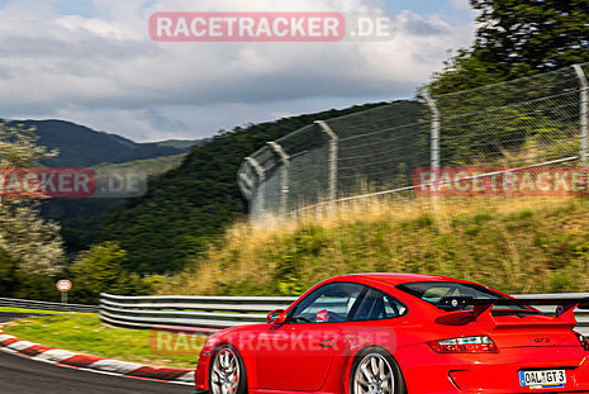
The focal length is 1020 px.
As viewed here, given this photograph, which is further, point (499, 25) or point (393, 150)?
point (499, 25)

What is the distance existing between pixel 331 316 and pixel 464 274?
8.48 m

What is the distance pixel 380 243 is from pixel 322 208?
8.23ft

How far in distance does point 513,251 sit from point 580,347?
8535mm

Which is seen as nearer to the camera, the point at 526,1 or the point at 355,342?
the point at 355,342

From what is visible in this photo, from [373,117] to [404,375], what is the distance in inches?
495

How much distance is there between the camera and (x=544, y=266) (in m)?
16.4

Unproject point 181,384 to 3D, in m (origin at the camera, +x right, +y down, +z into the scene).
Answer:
(-1.46, 2.43, 13.20)

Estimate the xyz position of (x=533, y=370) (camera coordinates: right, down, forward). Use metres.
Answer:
(1.93, 1.40, 8.28)

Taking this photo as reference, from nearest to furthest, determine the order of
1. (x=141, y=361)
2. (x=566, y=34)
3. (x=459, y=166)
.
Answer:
(x=141, y=361)
(x=459, y=166)
(x=566, y=34)

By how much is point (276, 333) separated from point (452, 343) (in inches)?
86.4

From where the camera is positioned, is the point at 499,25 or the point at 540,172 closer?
the point at 540,172

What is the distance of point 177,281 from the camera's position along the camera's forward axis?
25964mm

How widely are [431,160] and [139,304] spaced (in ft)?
24.6

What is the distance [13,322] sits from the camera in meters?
31.3

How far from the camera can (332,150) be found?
69.7ft

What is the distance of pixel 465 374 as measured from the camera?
318 inches

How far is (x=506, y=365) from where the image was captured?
816 centimetres

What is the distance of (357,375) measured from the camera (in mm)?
8739

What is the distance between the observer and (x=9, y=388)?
1208cm

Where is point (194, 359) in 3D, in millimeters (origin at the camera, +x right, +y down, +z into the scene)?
(-1604, 2599, 16356)

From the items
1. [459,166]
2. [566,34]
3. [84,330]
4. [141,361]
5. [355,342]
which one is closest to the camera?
[355,342]

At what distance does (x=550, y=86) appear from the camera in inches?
689
